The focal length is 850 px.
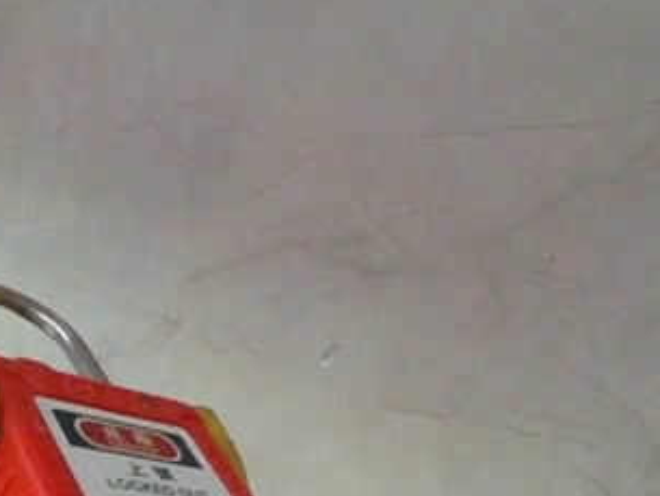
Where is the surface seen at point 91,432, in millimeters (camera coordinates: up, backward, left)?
(-24, -111, 32)

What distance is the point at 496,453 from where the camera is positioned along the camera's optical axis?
0.27 m

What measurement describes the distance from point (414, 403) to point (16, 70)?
347mm

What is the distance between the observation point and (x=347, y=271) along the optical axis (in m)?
0.33

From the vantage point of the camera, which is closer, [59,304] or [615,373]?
[615,373]

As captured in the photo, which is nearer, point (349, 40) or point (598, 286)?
point (598, 286)

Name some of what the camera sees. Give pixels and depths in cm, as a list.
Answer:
- pale table (524, 146): 28.8 cm

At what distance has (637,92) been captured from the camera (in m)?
0.27

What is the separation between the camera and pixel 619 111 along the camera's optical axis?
0.885 feet

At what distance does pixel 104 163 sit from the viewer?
1.445 ft

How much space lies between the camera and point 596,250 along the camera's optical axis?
0.26 metres

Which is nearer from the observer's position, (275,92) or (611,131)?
(611,131)

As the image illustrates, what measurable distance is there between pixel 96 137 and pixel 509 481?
11.34 inches

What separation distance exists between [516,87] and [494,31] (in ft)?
0.08

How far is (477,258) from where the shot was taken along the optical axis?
29.0cm

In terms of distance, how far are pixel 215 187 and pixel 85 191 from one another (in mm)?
98

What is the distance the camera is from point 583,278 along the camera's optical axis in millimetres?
265

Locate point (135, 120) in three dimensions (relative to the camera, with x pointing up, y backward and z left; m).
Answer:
(0.062, -0.431, 0.096)
